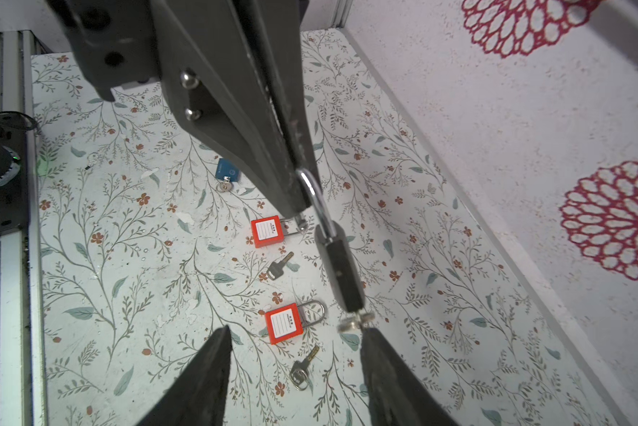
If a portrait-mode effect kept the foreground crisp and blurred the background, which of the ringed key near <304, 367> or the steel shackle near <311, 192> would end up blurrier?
the ringed key
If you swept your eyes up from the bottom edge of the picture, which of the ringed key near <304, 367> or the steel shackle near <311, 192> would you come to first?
the ringed key
